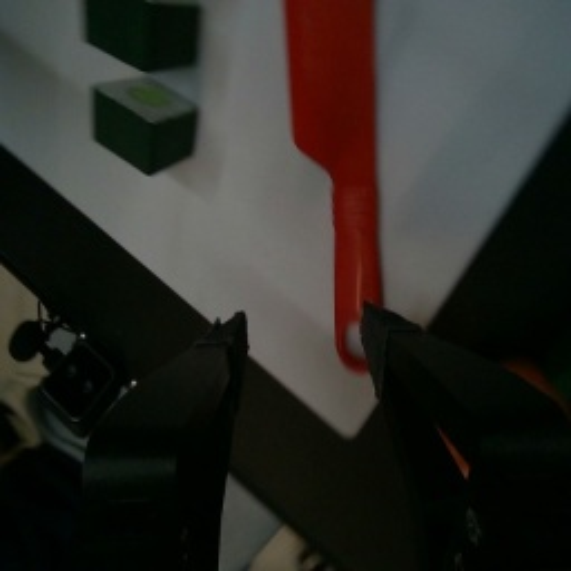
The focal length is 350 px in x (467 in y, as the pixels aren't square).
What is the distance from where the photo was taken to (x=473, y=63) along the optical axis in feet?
0.516

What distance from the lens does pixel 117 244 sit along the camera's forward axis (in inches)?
10.63

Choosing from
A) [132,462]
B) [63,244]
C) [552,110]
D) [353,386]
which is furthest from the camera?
[63,244]

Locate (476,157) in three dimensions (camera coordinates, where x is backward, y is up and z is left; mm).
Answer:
(-165, 46, -90)

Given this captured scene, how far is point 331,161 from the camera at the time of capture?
0.182m

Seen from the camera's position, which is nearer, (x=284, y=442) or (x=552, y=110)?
(x=552, y=110)

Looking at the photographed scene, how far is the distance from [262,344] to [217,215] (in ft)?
0.232

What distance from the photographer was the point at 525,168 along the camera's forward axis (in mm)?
159

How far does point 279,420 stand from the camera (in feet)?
0.798

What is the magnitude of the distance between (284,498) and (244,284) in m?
0.124

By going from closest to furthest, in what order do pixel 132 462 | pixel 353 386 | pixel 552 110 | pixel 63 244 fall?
pixel 132 462 → pixel 552 110 → pixel 353 386 → pixel 63 244

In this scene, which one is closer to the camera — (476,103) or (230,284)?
(476,103)

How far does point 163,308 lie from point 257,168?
115 mm

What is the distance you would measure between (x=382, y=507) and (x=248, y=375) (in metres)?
0.110

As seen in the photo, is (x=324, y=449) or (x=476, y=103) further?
(x=324, y=449)

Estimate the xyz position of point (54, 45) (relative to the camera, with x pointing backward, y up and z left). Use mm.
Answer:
(-246, 128, 166)

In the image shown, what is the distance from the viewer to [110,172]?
0.256 meters

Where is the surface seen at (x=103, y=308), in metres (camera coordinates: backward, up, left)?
(-0.292, -0.014, 0.155)

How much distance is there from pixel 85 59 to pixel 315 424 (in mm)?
244

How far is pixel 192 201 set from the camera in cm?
23.3

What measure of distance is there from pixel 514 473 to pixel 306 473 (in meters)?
0.189

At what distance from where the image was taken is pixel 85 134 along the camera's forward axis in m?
0.255

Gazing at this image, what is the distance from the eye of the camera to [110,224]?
266mm
